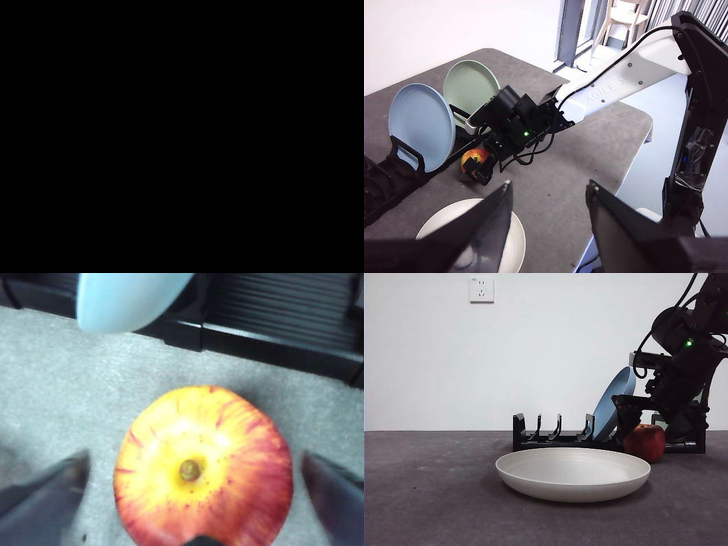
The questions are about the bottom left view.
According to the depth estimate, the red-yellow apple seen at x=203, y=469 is 107 millimetres from the camera.
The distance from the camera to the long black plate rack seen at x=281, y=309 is 183 millimetres.
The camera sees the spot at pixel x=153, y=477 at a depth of 108 millimetres.
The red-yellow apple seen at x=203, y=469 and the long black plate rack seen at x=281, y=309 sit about 124 millimetres from each other.
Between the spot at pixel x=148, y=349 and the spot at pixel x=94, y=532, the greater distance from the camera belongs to the spot at pixel x=148, y=349.
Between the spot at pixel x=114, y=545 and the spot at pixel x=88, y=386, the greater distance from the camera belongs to the spot at pixel x=88, y=386.
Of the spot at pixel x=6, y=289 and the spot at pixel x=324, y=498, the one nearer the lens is the spot at pixel x=324, y=498.
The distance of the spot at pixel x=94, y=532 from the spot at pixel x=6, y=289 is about 155 millimetres.
